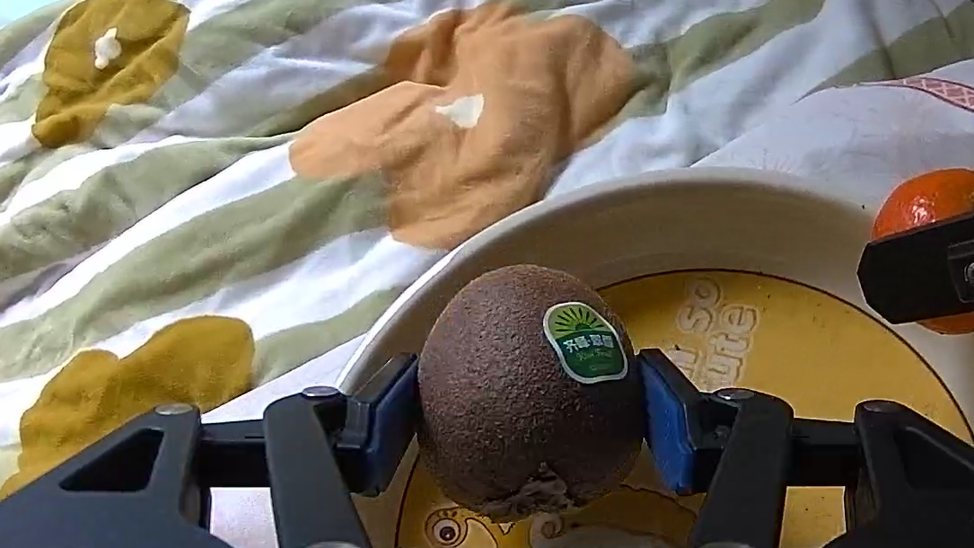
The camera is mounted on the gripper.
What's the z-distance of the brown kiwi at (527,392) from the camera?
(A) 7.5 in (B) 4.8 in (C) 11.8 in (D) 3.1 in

B

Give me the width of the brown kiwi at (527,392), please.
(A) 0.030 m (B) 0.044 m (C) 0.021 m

B

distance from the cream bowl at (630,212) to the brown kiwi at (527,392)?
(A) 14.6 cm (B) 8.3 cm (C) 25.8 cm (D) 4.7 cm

B

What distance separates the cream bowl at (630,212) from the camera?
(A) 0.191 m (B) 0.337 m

A

